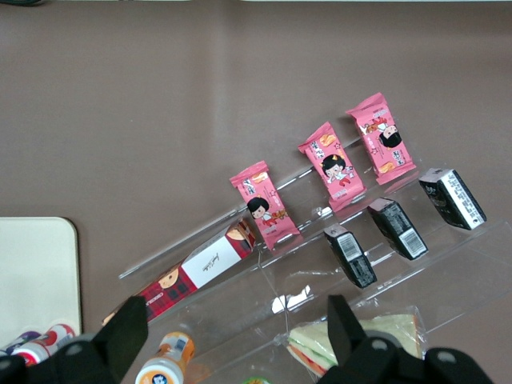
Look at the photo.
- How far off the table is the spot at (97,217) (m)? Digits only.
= 0.000
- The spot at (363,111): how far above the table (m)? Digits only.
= 0.063
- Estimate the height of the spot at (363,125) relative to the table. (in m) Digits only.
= 0.067
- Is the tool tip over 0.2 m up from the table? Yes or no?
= yes
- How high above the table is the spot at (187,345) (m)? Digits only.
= 0.102
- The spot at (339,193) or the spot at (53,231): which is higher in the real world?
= spot at (339,193)
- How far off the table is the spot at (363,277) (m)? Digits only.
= 0.139
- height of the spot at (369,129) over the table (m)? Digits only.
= 0.067
